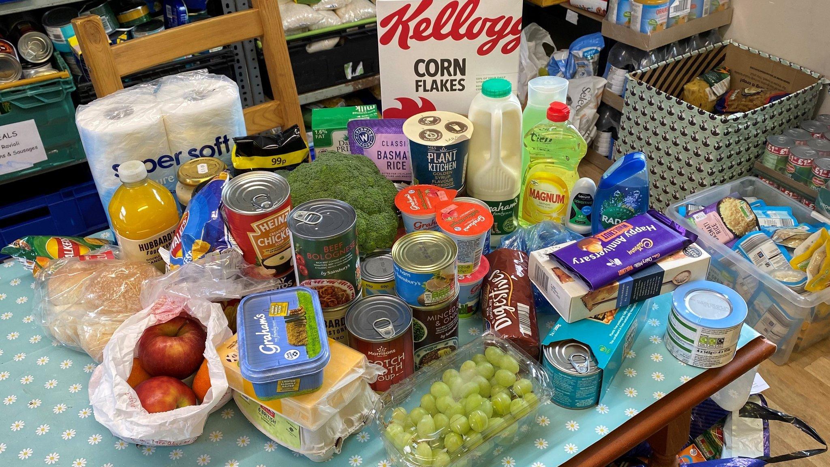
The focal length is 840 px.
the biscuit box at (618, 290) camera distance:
0.916m
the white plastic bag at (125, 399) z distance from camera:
0.847m
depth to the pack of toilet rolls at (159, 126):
1.048m
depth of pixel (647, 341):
0.968m
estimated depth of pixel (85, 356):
0.975m
